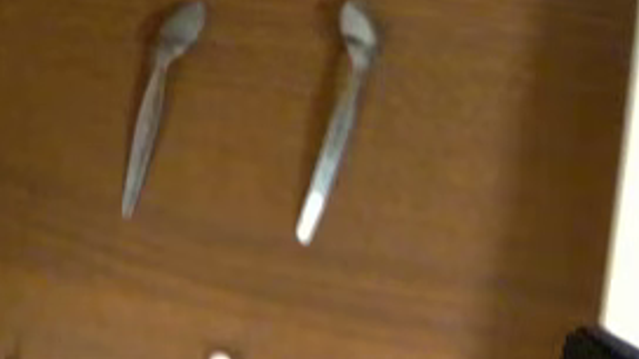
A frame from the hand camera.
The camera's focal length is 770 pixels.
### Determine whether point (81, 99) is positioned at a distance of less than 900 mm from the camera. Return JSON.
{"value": true}

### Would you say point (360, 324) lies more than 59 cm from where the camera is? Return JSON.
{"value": false}

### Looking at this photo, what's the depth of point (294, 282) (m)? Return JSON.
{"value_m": 0.422}

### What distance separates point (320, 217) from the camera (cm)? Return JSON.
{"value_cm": 42.8}

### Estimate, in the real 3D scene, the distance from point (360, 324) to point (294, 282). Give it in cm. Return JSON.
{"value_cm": 4.0}

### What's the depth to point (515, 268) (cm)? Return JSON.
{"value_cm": 42.3}

